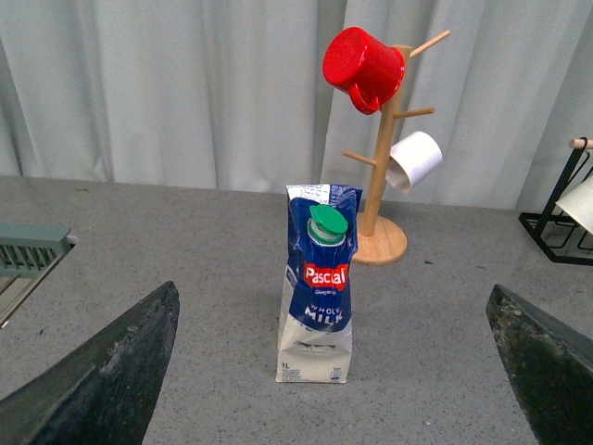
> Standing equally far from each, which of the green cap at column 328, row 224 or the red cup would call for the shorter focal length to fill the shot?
the red cup
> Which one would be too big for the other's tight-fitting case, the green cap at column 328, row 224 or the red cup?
the red cup
